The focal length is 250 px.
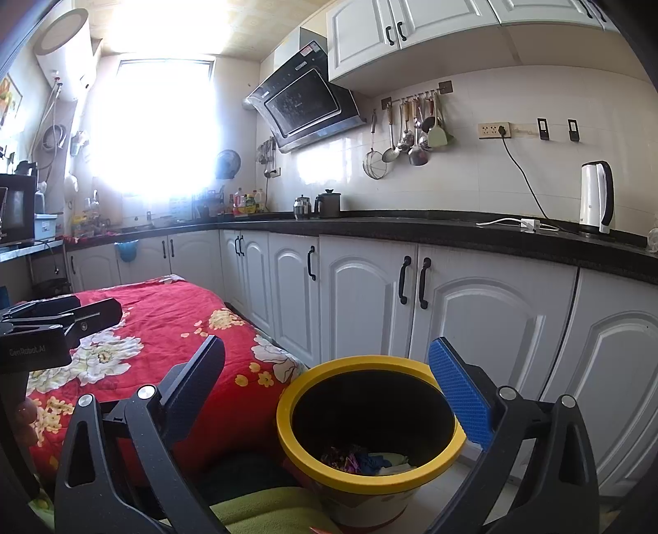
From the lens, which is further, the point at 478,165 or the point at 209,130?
the point at 209,130

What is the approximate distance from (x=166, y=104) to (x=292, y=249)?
2207mm

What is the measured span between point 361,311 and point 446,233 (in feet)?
1.231

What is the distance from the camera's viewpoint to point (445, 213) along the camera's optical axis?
3.404ft

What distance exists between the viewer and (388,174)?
1.251 meters

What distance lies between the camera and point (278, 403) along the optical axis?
31.0cm

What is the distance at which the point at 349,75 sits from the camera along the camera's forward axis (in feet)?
3.160

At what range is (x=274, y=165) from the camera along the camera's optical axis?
6.933 ft

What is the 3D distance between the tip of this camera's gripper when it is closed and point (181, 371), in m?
0.076

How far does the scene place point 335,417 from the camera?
1.355ft

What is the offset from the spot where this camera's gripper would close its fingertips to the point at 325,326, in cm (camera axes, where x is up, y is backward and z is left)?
(-17.7, -80.1, 0.7)

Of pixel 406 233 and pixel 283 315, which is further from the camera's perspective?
pixel 283 315

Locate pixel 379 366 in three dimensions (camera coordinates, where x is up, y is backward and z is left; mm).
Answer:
(-172, -419, -93)

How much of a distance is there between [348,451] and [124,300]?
26.56 inches

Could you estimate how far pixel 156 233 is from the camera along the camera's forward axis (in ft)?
4.857

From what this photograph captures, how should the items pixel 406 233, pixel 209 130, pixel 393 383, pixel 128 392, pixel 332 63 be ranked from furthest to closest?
pixel 209 130
pixel 332 63
pixel 406 233
pixel 393 383
pixel 128 392

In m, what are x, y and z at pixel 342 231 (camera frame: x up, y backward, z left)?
(0.116, -0.767, -0.046)

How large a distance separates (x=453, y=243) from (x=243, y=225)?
1152 mm

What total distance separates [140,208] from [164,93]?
3.972 ft

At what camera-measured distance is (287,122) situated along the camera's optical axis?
1.629m

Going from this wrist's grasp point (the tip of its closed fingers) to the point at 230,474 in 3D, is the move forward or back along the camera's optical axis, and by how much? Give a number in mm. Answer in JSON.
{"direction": "forward", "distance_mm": 83}

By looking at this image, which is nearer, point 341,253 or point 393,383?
point 393,383

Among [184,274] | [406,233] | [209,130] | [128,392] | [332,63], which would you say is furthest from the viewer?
[209,130]

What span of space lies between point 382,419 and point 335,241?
55.6cm

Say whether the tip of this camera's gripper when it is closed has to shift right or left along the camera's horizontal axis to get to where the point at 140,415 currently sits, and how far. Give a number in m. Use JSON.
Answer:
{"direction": "left", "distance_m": 0.059}

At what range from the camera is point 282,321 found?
3.955 feet

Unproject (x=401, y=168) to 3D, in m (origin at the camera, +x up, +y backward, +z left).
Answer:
(0.520, -1.183, -0.377)
